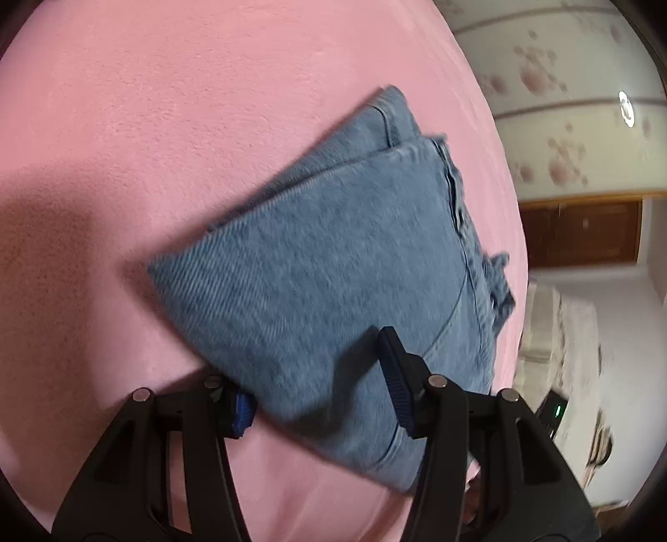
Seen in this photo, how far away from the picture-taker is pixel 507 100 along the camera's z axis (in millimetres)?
1350

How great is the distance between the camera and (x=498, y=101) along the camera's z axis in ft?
4.620

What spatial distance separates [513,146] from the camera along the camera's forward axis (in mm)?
1609

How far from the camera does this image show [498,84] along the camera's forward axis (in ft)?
4.276

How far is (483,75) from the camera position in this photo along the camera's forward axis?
1.318 metres

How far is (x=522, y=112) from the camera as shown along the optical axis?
4.389ft

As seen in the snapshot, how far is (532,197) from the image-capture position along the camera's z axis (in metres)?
1.808

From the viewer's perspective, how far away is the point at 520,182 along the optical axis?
179.2cm
